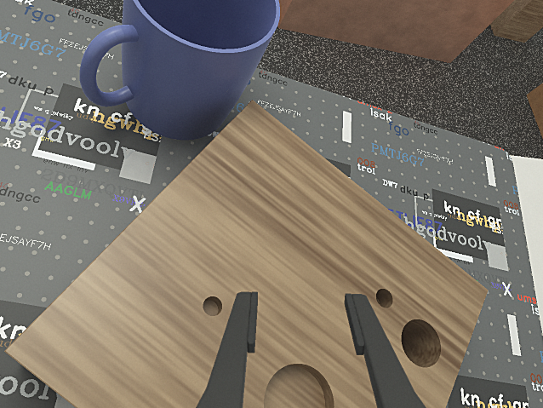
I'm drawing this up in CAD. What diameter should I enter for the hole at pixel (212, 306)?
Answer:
1.1 centimeters
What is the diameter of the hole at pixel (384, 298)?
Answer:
1.3 centimeters
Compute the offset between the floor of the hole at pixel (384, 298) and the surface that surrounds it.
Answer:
1.6 centimeters
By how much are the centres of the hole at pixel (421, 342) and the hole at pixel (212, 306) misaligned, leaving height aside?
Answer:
13.7 centimeters
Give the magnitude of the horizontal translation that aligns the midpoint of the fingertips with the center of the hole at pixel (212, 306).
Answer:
2.0 centimeters
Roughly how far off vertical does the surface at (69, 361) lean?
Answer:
90°
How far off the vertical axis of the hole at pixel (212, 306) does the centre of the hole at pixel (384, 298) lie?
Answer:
11.3 centimeters
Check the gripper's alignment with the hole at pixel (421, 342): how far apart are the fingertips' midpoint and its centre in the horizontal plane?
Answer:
13.2 centimeters
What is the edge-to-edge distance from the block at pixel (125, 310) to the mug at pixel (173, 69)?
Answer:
1.1 centimeters
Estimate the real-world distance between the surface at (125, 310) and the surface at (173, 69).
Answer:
14.6 centimeters
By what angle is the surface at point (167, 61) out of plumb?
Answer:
1°
